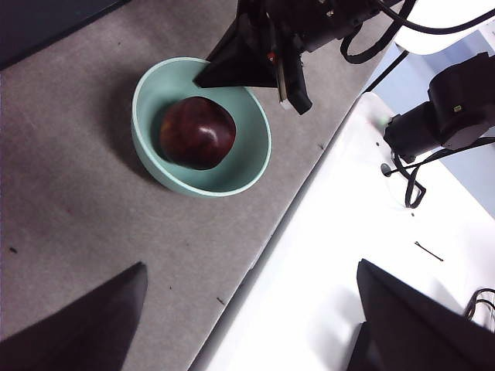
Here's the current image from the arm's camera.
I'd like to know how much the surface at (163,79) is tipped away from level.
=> approximately 75°
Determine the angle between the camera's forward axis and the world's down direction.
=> approximately 35°
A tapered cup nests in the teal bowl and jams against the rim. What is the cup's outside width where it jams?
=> approximately 11.1 cm
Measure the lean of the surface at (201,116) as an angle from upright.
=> approximately 81°
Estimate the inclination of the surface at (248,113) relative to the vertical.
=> approximately 15°
